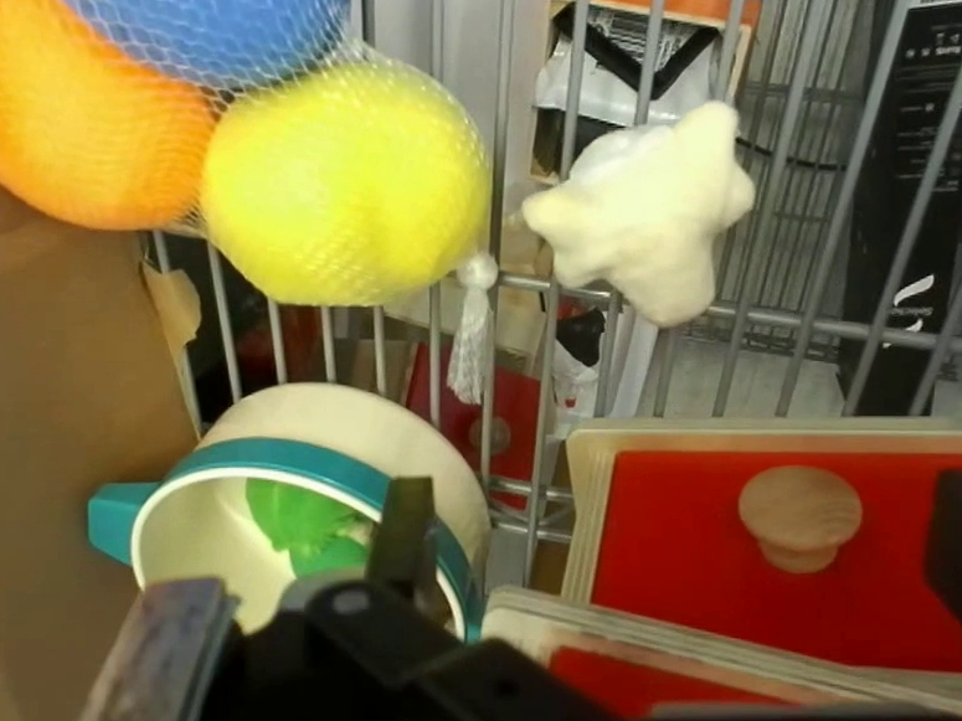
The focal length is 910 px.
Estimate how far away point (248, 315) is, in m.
0.337
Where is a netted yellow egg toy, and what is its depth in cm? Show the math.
Location: (349, 188)
Edges: (209, 239), (478, 137)
Size in the image = √((478 - 209)² + (239 - 137)²) = 288 px
Real size ≈ 7.9 cm
Depth = focal length · real size / size in the image = 910 · 7.9 / 288 = 25.0 cm
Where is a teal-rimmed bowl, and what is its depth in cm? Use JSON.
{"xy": [214, 537], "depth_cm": 36.5}
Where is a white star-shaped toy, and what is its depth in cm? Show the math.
Location: (641, 214)
Edges: (553, 258), (755, 193)
Size in the image = √((755 - 553)² + (258 - 193)²) = 212 px
Real size ≈ 5.8 cm
Depth = focal length · real size / size in the image = 910 · 5.8 / 212 = 24.9 cm
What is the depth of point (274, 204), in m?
0.236
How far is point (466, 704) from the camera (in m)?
0.088
